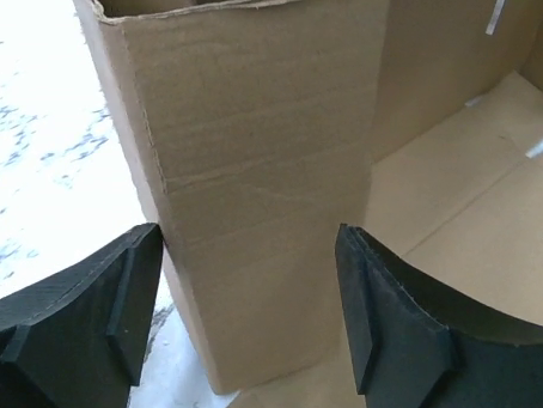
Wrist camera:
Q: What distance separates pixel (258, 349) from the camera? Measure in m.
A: ~0.194 metres
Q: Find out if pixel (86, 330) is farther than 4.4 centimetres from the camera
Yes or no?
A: Yes
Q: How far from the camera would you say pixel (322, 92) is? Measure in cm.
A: ~11.4 centimetres
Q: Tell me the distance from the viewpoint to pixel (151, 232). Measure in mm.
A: ~138 millimetres
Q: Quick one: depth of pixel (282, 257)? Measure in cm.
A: ~15.3 centimetres
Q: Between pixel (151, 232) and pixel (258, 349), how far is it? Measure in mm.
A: ~81 millimetres
